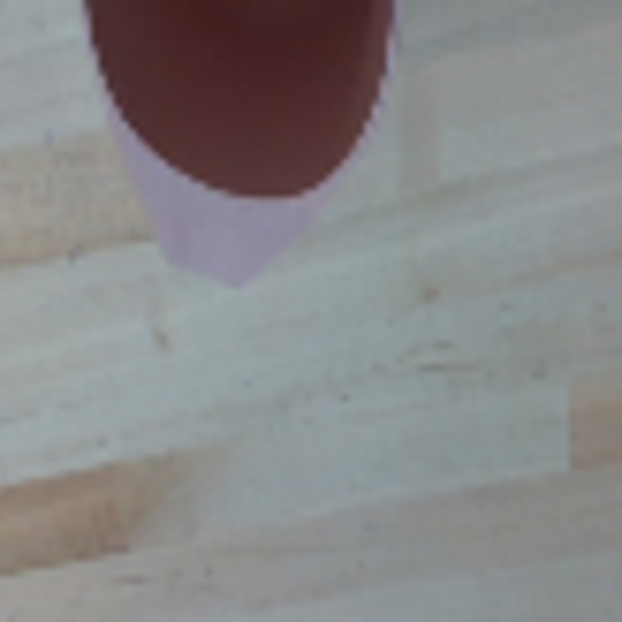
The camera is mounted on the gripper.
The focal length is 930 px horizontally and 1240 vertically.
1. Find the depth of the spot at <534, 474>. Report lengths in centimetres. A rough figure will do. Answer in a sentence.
Seen from the camera, the spot at <534, 474> lies at a depth of 42 cm.
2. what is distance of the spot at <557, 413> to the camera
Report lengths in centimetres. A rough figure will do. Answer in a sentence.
The depth at the spot at <557, 413> is 41 cm.
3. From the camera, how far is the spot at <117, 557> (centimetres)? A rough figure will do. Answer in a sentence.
The spot at <117, 557> sits 45 cm from the camera.
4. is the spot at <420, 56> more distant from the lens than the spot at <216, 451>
No
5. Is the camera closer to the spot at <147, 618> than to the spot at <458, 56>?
No
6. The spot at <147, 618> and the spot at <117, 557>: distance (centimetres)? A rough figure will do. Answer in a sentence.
The distance separating the spot at <147, 618> and the spot at <117, 557> is roughly 3 cm.
